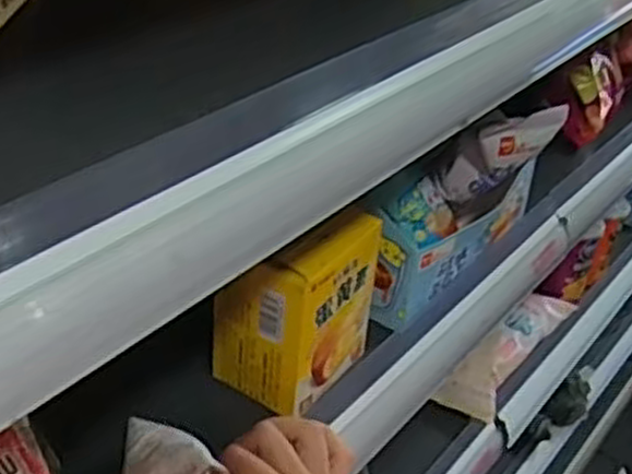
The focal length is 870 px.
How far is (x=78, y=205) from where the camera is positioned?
0.934ft

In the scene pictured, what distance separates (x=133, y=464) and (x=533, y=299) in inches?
27.65

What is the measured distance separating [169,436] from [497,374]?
54.4cm

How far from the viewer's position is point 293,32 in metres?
0.590

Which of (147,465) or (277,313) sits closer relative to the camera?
(147,465)

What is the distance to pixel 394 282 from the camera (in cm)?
59.1

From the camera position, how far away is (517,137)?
632 mm

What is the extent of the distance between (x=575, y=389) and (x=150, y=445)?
3.134 ft

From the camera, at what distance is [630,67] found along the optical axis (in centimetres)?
105.5

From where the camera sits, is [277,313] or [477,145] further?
[477,145]

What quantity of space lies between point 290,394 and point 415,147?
17.8 cm

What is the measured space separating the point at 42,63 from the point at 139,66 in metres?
0.063

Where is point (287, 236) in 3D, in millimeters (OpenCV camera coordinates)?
(-12, 0, 352)

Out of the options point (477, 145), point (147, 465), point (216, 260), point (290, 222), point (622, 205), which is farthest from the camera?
point (622, 205)

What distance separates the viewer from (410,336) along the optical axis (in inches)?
24.05

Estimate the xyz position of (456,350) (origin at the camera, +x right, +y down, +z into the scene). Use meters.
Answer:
(0.102, 0.082, 0.632)

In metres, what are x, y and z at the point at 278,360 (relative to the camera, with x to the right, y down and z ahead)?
(-0.022, 0.073, 0.508)

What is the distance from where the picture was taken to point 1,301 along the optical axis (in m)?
0.253

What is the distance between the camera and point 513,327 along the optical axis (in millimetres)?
980

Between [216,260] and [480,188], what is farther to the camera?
[480,188]

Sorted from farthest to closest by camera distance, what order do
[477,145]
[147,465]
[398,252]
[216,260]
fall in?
[477,145] → [398,252] → [147,465] → [216,260]

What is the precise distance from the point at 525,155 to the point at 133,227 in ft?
1.362

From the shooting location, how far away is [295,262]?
0.482 metres
